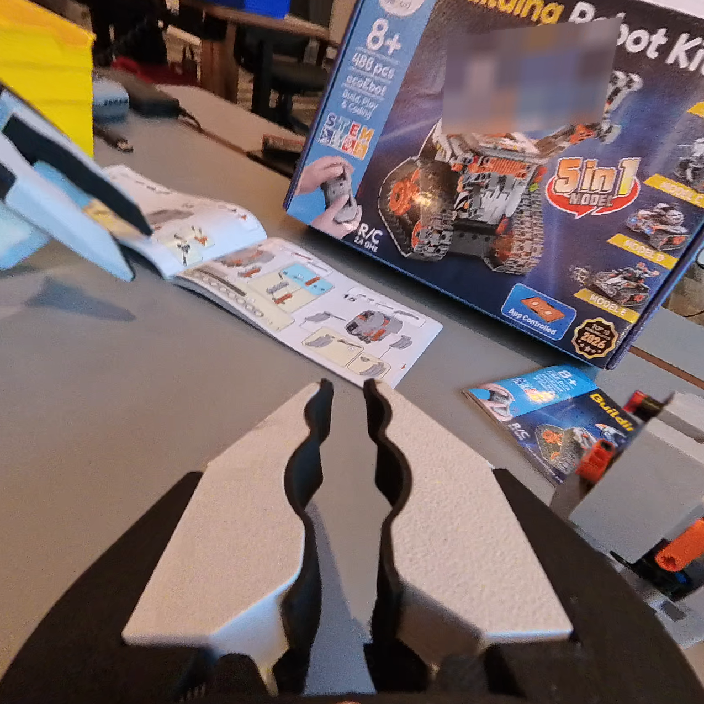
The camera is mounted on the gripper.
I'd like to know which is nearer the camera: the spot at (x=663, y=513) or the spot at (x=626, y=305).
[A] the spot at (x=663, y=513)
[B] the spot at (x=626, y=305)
[A]
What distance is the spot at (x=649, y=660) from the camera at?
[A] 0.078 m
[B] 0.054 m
[B]
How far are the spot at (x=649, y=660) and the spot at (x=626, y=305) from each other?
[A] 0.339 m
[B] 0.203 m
[A]
